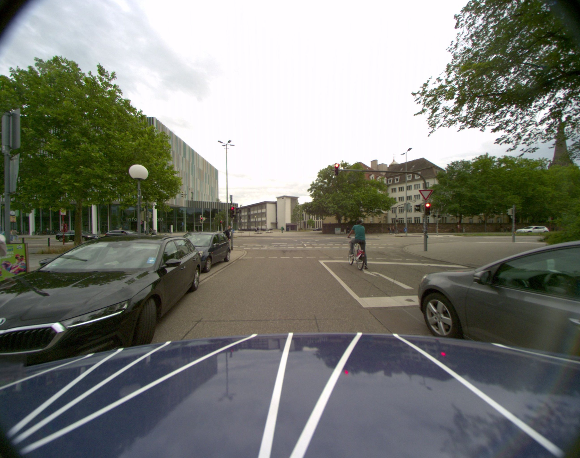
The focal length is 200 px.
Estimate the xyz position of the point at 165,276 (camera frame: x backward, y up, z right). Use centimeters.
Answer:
(-330, -73, -204)

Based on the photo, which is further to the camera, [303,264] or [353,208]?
[353,208]

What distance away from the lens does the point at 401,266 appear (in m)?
8.82

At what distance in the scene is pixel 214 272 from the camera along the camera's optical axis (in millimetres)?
8085

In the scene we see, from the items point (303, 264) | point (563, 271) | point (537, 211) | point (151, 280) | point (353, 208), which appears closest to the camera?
point (563, 271)

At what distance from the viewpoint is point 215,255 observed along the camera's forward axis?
8226 millimetres

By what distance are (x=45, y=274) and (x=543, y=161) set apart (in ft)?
262

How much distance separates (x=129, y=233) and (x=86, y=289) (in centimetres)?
3062

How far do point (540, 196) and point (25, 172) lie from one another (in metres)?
74.3

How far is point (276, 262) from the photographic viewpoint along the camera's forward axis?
1010cm

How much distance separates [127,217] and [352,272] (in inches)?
2618

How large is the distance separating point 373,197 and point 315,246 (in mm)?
27244

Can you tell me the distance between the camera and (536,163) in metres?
48.4

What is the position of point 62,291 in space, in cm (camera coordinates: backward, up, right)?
(-256, -75, -288)

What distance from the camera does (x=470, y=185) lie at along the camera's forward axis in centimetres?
4399

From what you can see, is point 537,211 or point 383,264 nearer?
point 383,264

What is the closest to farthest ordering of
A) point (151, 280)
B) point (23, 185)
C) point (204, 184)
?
point (151, 280) → point (23, 185) → point (204, 184)

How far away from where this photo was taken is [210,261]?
778 cm

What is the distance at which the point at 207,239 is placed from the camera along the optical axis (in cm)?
844

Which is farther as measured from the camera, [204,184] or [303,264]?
[204,184]

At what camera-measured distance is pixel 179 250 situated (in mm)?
4699

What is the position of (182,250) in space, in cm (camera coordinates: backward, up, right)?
(-494, -46, -264)

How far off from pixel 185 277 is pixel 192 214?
66422 millimetres
